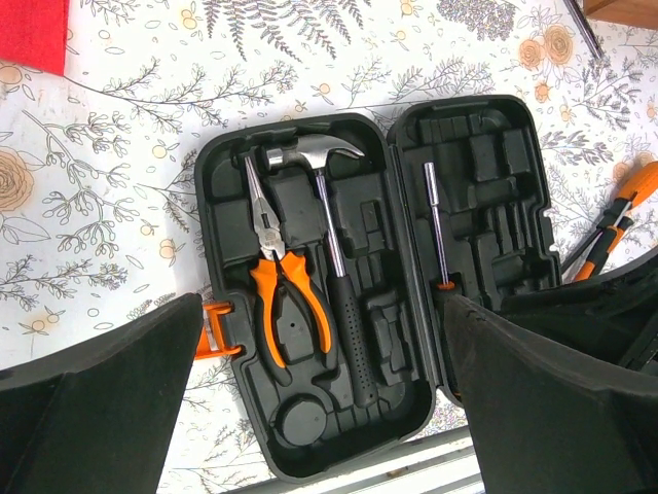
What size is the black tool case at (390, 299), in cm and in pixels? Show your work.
True span ≈ 25.0 cm
Opposite edges: (357, 114), (415, 433)
Span in pixels = √((415 − 357)² + (433 − 114)²) = 324 px
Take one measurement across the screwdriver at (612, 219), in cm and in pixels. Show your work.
True span ≈ 3.1 cm
Opposite edges: (603, 212), (626, 230)
Span in pixels = √((626 − 603)² + (230 − 212)²) = 29 px
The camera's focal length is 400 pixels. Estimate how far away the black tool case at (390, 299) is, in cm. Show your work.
Distance from the camera = focal length × true span ÷ span in pixels = 400 × 25.0 ÷ 324 = 30.9 cm
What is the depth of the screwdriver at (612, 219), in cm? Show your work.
Distance from the camera = focal length × true span ÷ span in pixels = 400 × 3.1 ÷ 29 = 42.8 cm
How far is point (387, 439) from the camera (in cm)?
31.2
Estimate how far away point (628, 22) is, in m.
0.43
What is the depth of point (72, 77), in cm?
25.4
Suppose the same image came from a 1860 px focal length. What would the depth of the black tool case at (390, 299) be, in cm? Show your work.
Distance from the camera = focal length × true span ÷ span in pixels = 1860 × 25.0 ÷ 324 = 143.5 cm
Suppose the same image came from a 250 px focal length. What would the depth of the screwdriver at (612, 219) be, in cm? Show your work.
Distance from the camera = focal length × true span ÷ span in pixels = 250 × 3.1 ÷ 29 = 26.7 cm
